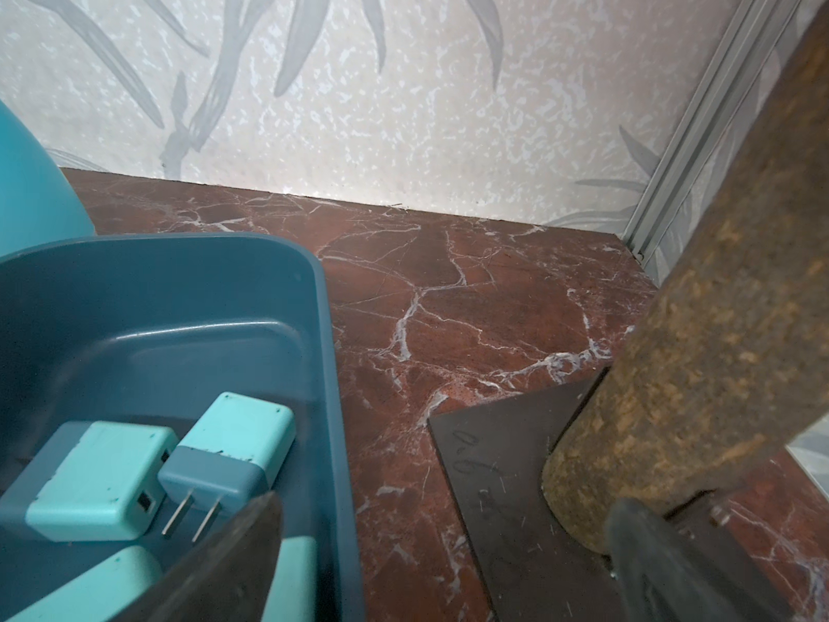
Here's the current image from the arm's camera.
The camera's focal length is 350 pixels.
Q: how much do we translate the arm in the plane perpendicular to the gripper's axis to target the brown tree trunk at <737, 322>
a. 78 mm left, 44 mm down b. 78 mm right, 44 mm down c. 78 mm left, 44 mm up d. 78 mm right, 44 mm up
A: d. 78 mm right, 44 mm up
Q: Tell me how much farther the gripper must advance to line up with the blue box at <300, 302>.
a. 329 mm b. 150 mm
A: b. 150 mm
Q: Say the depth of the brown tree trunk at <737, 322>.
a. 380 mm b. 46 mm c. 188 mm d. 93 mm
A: d. 93 mm
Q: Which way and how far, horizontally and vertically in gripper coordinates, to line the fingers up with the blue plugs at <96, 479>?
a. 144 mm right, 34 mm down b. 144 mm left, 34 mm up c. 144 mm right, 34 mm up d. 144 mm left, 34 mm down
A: d. 144 mm left, 34 mm down
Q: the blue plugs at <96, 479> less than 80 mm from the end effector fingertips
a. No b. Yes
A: a. No
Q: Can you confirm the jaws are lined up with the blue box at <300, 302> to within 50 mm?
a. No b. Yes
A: a. No
